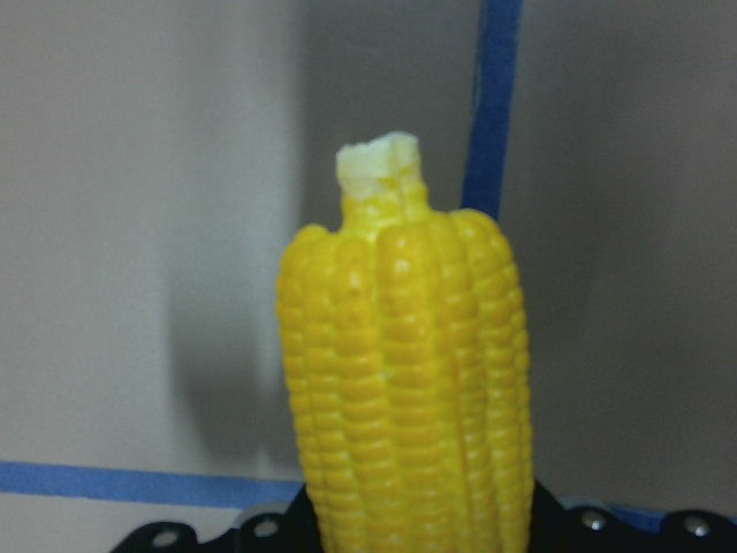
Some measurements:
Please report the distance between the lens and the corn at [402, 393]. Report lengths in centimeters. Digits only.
9.3
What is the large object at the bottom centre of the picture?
It is an ear of corn.
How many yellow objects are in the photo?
There is one yellow object.
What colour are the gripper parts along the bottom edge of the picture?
Mostly black
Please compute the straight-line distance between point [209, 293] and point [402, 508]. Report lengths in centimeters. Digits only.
8.8
